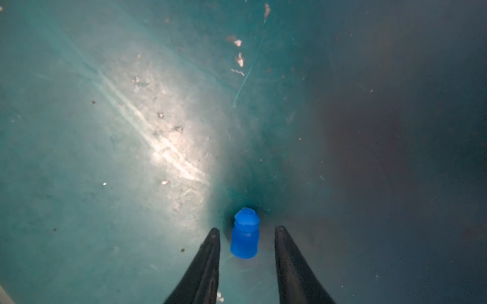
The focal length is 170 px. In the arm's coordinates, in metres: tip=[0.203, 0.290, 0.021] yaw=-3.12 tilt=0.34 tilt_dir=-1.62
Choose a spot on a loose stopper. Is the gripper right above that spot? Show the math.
Loose stopper: at (244, 234)
Going straight down, the gripper lands at: (244, 239)
Error right in the picture: about 0.000 m
Error up in the picture: about 0.004 m
Picture right, in the arm's axes = (cos(yaw), sin(yaw)) = (cos(-3.12), sin(-3.12)) = (-1.000, -0.022)
Picture up, in the arm's axes = (-sin(yaw), cos(yaw)) = (0.022, -1.000)
Move = error right * picture right + error up * picture up = 0.000 * (-1.000, -0.022) + 0.004 * (0.022, -1.000) = (0.000, -0.004) m
New position = tip + move = (0.203, 0.290) + (0.000, -0.004) = (0.203, 0.286) m
Length of the move = sqrt(0.000^2 + (-0.004)^2) = 0.004 m
Lined up (within 0.02 m)? 0.004 < 0.02, so yes
